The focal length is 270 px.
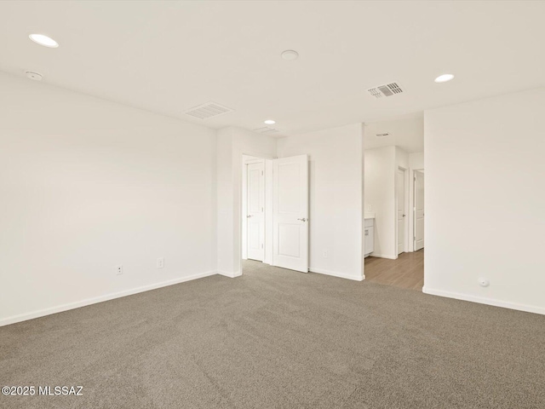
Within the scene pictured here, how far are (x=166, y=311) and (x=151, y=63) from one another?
2.59 m

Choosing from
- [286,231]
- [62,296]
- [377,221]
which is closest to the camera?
[62,296]

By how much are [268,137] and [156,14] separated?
3.42 meters

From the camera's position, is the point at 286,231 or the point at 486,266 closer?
the point at 486,266

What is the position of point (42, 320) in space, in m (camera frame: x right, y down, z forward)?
(-2.40, 1.21, 2.80)

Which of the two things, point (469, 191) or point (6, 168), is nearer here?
point (6, 168)

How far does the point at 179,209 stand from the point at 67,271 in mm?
1595

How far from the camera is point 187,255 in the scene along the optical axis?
14.2ft

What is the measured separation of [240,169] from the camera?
15.0 feet

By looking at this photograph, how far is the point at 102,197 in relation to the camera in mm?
3369

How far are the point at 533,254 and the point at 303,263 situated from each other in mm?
3025

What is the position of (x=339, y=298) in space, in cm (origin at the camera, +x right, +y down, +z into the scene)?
(86, 122, 347)

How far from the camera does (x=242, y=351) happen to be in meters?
2.21

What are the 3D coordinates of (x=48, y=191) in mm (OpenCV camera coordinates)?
(-2466, -145, 2951)

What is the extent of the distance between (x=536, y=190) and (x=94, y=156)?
203 inches

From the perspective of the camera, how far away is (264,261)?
5.53m

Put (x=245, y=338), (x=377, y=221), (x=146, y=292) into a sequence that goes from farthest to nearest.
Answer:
(x=377, y=221) → (x=146, y=292) → (x=245, y=338)

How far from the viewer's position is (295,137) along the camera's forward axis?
16.8ft

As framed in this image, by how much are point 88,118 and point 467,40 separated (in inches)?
155

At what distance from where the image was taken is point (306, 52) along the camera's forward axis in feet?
7.54

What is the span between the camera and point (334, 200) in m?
4.61

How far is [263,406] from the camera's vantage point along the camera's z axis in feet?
5.27

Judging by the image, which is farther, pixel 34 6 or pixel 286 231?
pixel 286 231
